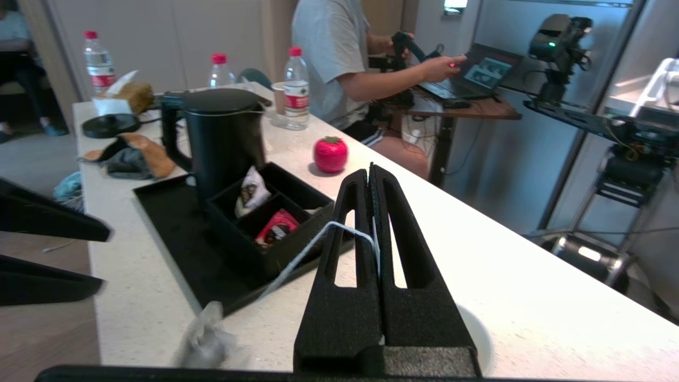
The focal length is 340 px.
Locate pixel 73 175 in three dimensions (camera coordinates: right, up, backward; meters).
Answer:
(-1.742, 0.100, -2.216)

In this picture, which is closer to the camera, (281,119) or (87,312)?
(281,119)

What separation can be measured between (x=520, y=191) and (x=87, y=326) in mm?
1951

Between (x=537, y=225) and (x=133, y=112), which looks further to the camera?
(x=537, y=225)

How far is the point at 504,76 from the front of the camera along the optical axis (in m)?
1.37

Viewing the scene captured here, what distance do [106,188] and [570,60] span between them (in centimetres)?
138.2

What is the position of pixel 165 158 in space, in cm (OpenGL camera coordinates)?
(-37.6, 6.8, -73.1)

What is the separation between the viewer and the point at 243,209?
51.3cm

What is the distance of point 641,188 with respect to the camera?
1024mm

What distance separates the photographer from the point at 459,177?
1.93 meters

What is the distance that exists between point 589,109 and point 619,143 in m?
0.38

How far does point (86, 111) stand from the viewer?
1004 mm

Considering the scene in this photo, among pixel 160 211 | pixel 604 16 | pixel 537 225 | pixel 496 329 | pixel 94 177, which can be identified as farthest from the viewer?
pixel 537 225

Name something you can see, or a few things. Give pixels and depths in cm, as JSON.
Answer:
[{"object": "kettle", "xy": [222, 141], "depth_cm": 52.9}, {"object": "black tray", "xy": [170, 222], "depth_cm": 57.4}]

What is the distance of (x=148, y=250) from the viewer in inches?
20.35

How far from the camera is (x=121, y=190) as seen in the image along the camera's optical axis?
651mm

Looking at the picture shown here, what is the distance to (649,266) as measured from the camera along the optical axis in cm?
129.2

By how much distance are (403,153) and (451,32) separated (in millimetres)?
2801
